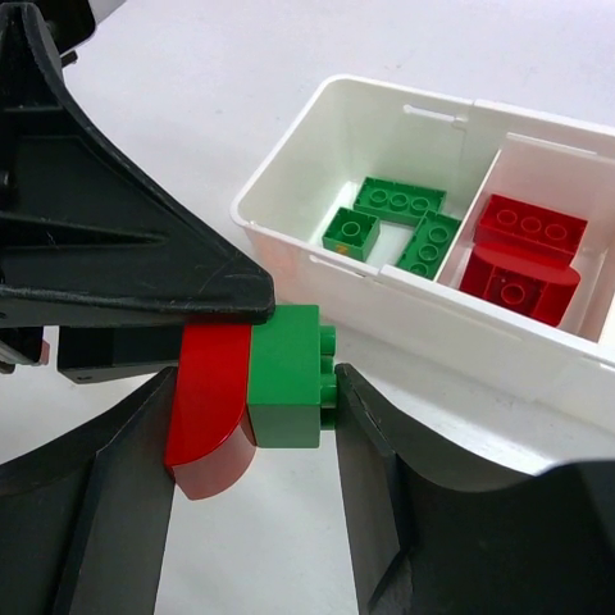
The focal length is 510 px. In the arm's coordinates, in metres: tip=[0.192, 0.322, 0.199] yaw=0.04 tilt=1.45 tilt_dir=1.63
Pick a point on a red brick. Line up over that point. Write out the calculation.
Red brick: at (210, 411)
Where the gripper would land: (258, 376)
Gap right in the image ≈ -0.009 m
Gap up in the image ≈ -0.017 m
Image right, in the arm's axes = (cos(yaw), sin(yaw)) = (cos(0.04), sin(0.04)) = (0.999, 0.040)
Image up, in the arm's axes = (-sin(yaw), cos(yaw)) = (-0.040, 0.999)
Move = gap right × image right + gap up × image up = -0.009 × (0.999, 0.040) + (-0.017) × (-0.040, 0.999) = (-0.008, -0.017) m
New position = tip + move = (0.192, 0.322) + (-0.008, -0.017) = (0.184, 0.305) m
Distance to move = √((-0.008)² + (-0.017)²) = 0.019 m
Lined up before moving (within 0.02 m)? 0.019 < 0.02, so yes
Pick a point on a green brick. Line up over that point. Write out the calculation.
Green brick: at (287, 378)
Where the gripper would land: (258, 376)
Gap right in the image ≈ 0.011 m
Gap up in the image ≈ -0.008 m
Image right, in the arm's axes = (cos(yaw), sin(yaw)) = (cos(0.04), sin(0.04)) = (0.999, 0.040)
Image up, in the arm's axes = (-sin(yaw), cos(yaw)) = (-0.040, 0.999)
Move = gap right × image right + gap up × image up = 0.011 × (0.999, 0.040) + (-0.008) × (-0.040, 0.999) = (0.011, -0.008) m
New position = tip + move = (0.192, 0.322) + (0.011, -0.008) = (0.203, 0.314) m
Distance to move = √(0.011² + (-0.008)²) = 0.014 m
Lined up before moving (within 0.02 m)? 0.014 < 0.02, so yes
